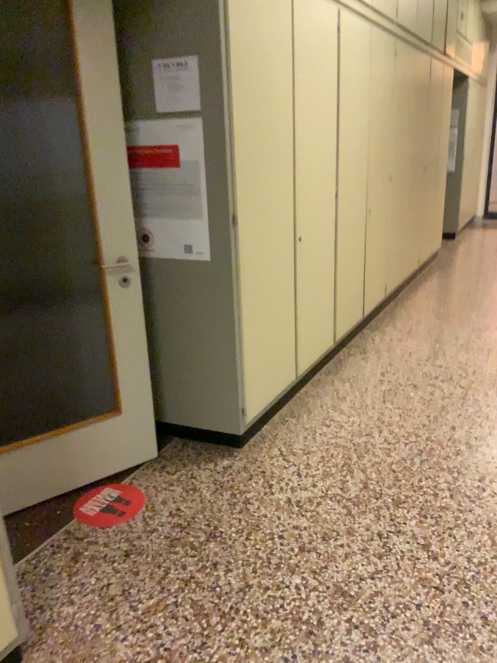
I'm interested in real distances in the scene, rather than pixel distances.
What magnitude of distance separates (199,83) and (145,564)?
1.85 meters

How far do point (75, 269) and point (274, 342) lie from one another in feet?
3.49

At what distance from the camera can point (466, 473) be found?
8.03 ft

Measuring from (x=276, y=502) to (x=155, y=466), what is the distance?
65cm

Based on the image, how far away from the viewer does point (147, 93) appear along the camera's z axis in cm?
230

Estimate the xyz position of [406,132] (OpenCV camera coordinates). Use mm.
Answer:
(1395, -1685, 4855)

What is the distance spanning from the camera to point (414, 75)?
4.82m

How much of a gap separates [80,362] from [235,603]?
1.53 m

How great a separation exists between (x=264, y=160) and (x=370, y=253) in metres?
1.93

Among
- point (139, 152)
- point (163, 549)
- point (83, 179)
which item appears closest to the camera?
point (163, 549)

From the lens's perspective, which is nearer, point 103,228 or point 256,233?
point 103,228

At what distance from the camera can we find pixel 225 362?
2.58 metres

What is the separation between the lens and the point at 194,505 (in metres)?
2.32

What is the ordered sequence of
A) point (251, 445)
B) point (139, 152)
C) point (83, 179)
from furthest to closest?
point (251, 445) > point (139, 152) > point (83, 179)

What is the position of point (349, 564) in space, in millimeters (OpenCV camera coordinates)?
(363, 854, 1968)

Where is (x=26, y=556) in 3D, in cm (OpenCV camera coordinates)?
(-82, 86, 205)

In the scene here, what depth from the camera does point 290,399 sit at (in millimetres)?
3180

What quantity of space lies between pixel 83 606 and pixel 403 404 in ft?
6.45

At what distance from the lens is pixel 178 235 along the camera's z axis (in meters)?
2.46

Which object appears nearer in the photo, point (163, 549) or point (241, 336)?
point (163, 549)

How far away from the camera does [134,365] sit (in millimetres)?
2508

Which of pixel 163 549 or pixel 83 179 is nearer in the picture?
pixel 163 549

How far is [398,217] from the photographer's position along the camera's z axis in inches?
194
